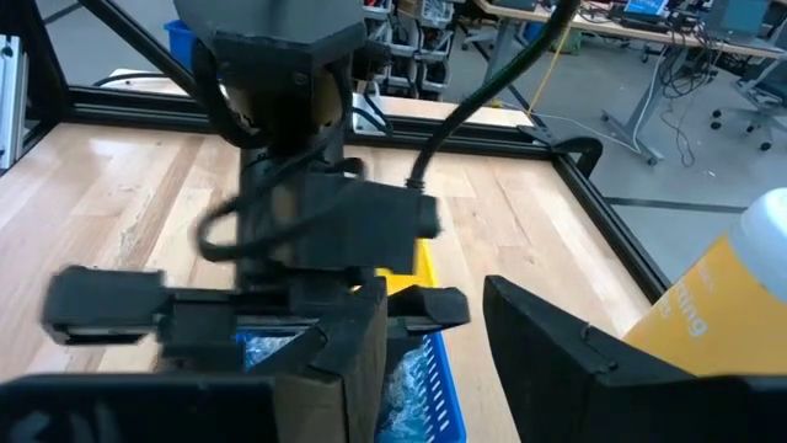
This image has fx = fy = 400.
Do I correct left or right to get aligned with the yellow canister? Reply in plain English.
Answer:
With the gripper as reference, the yellow canister sits to the right.
in gripper frame, up/down to the yellow canister? Reply in plain English.
Answer:
In the end effector frame, the vertical misalignment between the approach axis and the yellow canister is 8.4 centimeters down.
